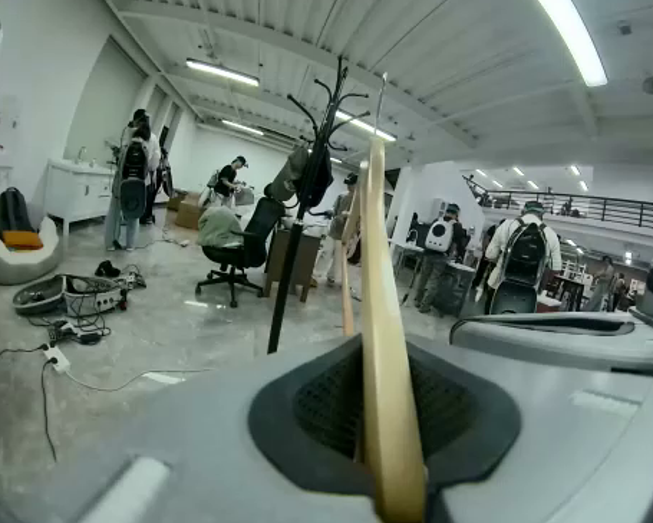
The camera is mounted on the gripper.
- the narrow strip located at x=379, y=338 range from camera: 0.09 meters
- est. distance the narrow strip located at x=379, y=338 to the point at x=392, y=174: 6.07 meters
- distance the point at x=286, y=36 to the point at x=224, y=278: 2.84 meters
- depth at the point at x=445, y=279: 3.16 meters
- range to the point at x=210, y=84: 3.23 meters
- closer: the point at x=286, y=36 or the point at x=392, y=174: the point at x=286, y=36
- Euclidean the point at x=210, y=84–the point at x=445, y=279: 5.56 meters
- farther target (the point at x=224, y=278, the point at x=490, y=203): the point at x=490, y=203
